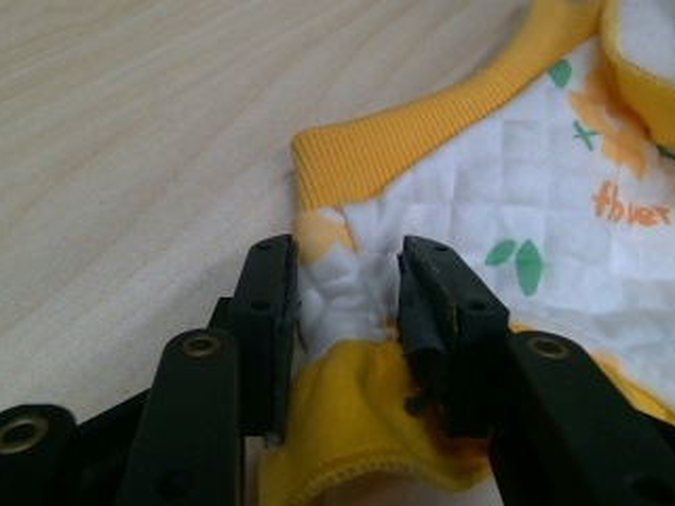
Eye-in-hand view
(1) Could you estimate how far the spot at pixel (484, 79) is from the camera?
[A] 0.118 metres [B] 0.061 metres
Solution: [A]
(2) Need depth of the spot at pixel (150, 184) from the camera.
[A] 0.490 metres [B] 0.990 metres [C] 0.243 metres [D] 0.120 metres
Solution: [D]
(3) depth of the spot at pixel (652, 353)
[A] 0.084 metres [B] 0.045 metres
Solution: [A]
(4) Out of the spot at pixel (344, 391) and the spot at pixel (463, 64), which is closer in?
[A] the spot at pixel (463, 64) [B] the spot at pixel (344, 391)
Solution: [B]
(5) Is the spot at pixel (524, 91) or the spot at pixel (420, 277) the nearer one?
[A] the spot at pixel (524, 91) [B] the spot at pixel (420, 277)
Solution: [B]
